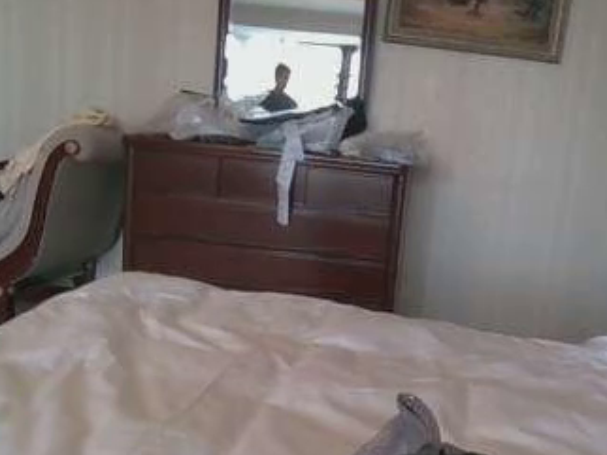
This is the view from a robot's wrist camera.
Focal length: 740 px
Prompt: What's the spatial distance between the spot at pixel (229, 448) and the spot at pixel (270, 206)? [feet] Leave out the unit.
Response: 7.5

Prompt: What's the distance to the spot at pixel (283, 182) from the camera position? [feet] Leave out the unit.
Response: 10.0

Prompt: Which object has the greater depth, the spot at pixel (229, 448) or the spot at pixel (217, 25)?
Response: spot at pixel (217, 25)

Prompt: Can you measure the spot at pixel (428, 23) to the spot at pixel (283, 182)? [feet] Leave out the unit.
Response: 3.4

